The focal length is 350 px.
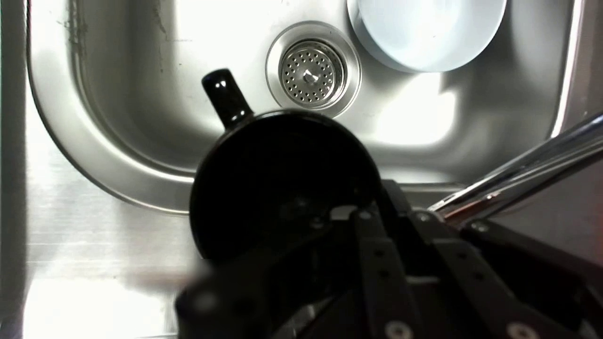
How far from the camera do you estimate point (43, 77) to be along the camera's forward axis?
0.229 meters

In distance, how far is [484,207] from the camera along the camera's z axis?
279 millimetres

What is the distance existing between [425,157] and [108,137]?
36.8 cm

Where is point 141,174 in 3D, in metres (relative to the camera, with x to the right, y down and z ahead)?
(-0.116, 0.004, 0.246)

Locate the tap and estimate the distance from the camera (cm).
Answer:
[522, 169], 27.4 cm

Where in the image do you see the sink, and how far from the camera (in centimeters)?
(94, 157), 23.8 centimeters

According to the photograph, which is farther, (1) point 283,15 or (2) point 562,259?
(1) point 283,15

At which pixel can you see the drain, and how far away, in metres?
(311, 75), 0.437 metres

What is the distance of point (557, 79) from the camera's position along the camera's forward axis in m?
0.358

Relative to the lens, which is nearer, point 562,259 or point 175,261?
point 562,259

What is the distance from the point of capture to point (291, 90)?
0.432 m

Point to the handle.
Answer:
(228,97)

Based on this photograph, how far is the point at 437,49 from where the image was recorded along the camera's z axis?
17.14 inches

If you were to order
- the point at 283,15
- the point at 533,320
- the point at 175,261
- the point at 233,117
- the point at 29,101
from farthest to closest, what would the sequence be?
the point at 283,15
the point at 175,261
the point at 29,101
the point at 233,117
the point at 533,320

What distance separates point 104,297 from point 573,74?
51.3cm

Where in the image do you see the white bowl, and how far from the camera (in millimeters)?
(426,35), 449 millimeters

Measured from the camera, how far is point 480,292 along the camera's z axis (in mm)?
83

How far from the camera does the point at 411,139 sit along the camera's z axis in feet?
1.531

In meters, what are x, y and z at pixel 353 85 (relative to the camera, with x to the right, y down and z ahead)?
(0.064, -0.109, 0.449)

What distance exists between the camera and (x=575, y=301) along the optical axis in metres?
0.095

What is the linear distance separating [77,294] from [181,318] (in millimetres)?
322

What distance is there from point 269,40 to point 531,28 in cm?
29.6
